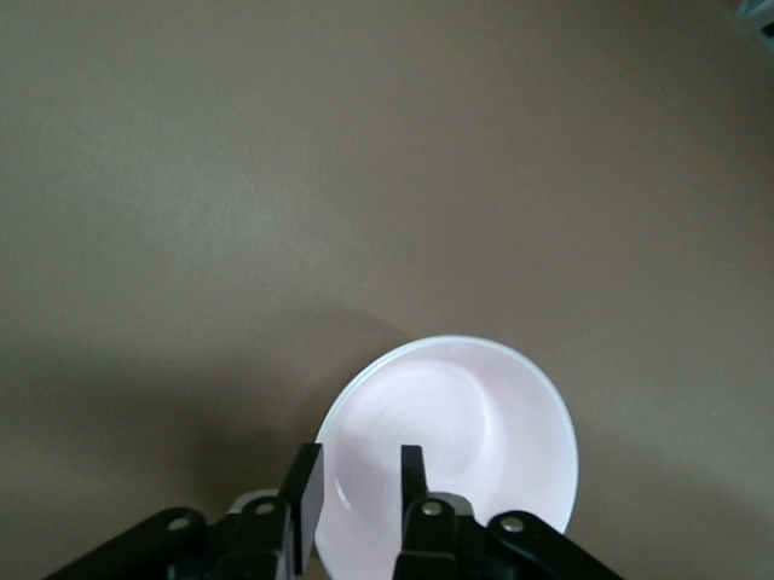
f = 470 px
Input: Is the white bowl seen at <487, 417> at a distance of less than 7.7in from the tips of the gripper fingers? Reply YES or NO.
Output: YES.
